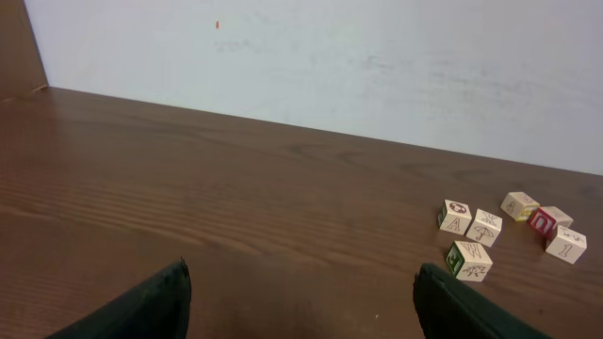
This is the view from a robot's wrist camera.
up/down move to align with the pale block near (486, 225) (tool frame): down: 15 centimetres
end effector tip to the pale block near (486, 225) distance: 35 centimetres
